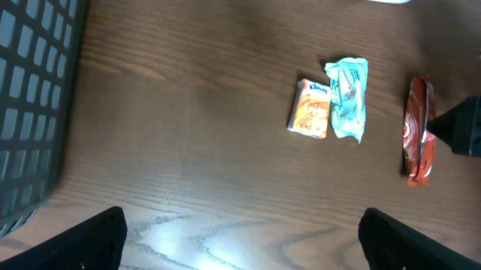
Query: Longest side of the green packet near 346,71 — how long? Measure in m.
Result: Approximately 0.110 meters.
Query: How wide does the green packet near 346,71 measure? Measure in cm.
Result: Looks like 4.6 centimeters.
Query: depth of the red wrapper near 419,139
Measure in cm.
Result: Estimated at 37.0 centimeters.
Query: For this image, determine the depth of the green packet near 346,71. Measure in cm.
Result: Approximately 33.6 centimeters.
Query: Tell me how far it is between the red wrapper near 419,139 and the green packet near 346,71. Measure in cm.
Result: Estimated: 16.2 centimeters.
